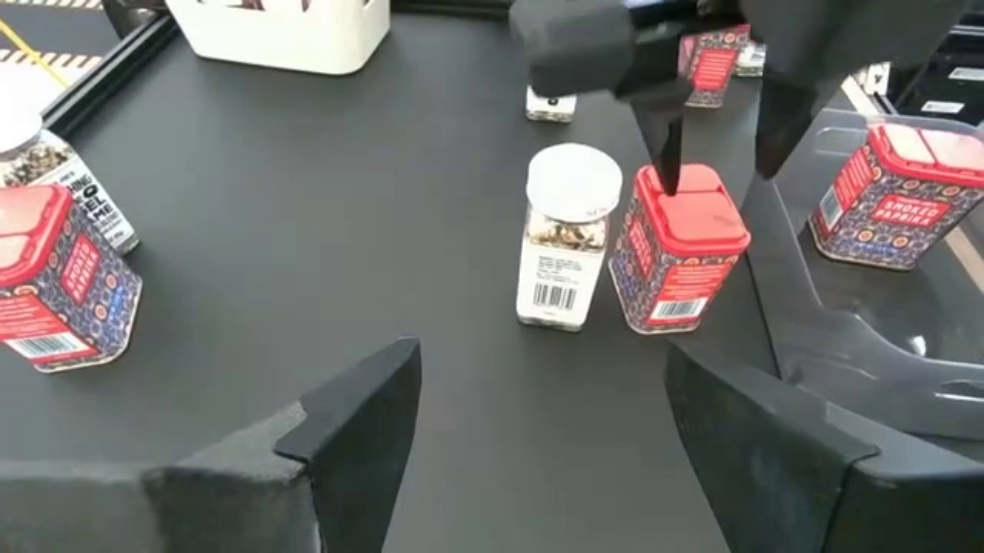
hand-frame displacement to the jar seen at (575, 175)	right 3cm / up 2cm / forward 15cm
TCP to the white bin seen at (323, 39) along tool axis	40cm
the red lid seen at (36, 206) lateral offset from the jaws	left 24cm
side shift to align with the white bin	left 17cm
